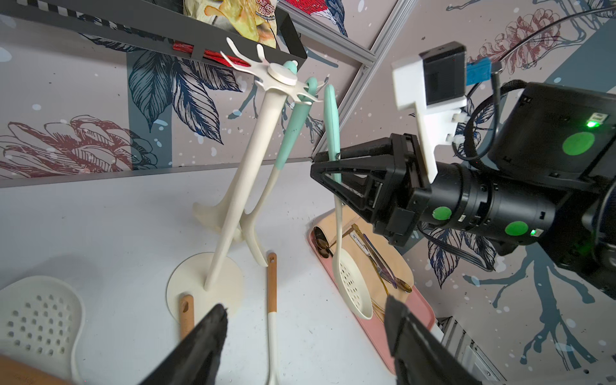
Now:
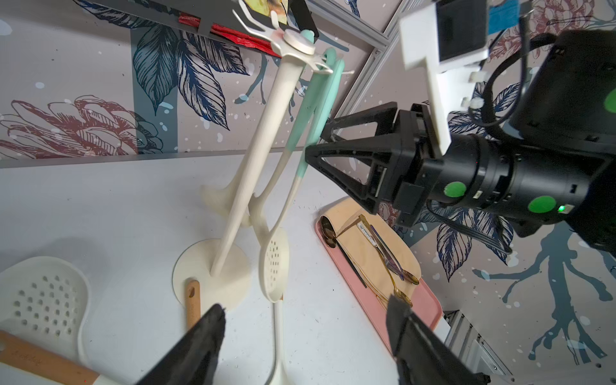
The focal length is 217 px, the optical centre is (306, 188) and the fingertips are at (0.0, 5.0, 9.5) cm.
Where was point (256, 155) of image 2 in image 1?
[246, 175]
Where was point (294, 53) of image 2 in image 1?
[277, 85]
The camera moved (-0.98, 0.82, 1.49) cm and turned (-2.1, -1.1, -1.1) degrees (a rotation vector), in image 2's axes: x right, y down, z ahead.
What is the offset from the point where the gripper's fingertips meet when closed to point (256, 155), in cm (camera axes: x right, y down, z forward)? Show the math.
Match in image 1: (246, 175)
Lens distortion: small, but non-square pixels can throw off triangulation
Depth by eye ≈ 23.3 cm
Right of the camera ≈ -5.4 cm
Down from the camera ≈ -3.3 cm
Offset = (right, down, depth) - fingertips = (-5.4, -3.3, 23.3) - (0.0, 5.0, 9.5) = (-5.4, -8.3, 13.8) cm
Between the fingers? no
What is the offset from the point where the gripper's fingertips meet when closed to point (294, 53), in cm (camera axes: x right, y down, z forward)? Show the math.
Match in image 1: (277, 85)
Lens distortion: small
Corrected for the turn = (277, 85) rotated by (2.1, 1.1, 1.1) degrees = (283, 75)
Disparity in y = 75 - 53 = 22 px
Pixels from centre = 75 - 188 = -113 px
Depth = (focal length × move down - pixels from centre × move ahead) / disparity = (217 × 0.82 - (-113) × 1.49) / 22 = (177.94 - (-168.37)) / 22 = 346.31 / 22 = 15.7 cm
Right of the camera ≈ -0.9 cm
Down from the camera ≈ -9.2 cm
Offset = (right, down, depth) - fingertips = (-0.9, -9.2, 15.7) - (0.0, 5.0, 9.5) = (-0.9, -14.2, 6.2) cm
Between the fingers? no
